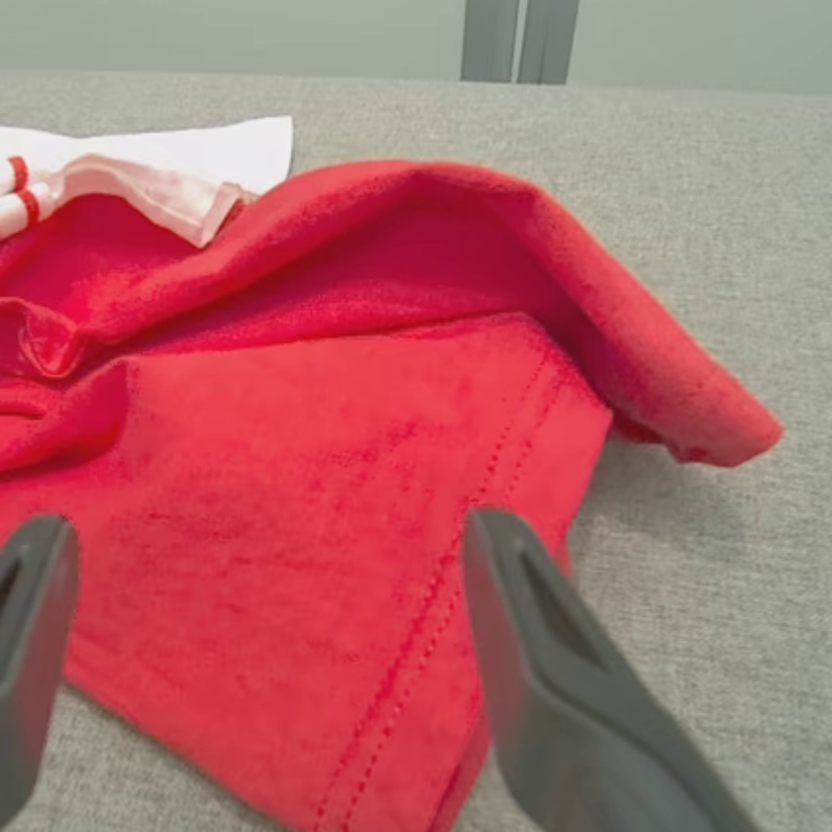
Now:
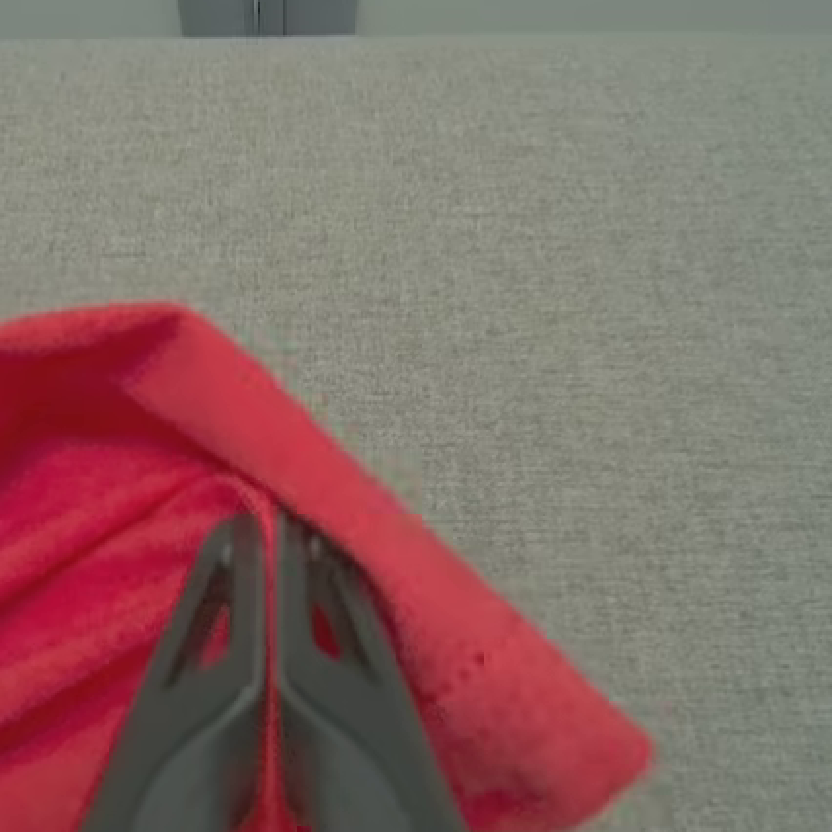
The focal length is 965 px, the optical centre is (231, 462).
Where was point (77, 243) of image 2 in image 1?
[399, 132]
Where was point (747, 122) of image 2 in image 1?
out of view
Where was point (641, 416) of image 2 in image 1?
[826, 230]
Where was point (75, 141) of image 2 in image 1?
[397, 95]
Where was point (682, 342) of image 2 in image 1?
out of view
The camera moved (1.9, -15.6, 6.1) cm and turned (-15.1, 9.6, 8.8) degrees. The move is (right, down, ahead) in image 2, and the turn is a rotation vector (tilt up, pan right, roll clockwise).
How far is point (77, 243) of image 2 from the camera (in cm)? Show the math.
Match in image 1: (399, 132)
Lens distortion: small
Corrected for the turn = (399, 132) rotated by (15.1, -9.6, -8.8) degrees = (167, -195)
Parallax in y = -195 − 243 = -438 px
Pixels from centre = -195 − 462 = -657 px
Depth = (focal length × move down − pixels from centre × move ahead) ÷ parallax = (965 × (-15.6) − (-657) × 6.1) ÷ (-438) = (-15054 − (-4007.7)) ÷ (-438) = -11046.3 ÷ (-438) = 25.2 cm
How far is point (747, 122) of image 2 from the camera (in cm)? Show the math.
Match in image 1: out of view, so can't triangulate
Depth ≈ 27.1 cm
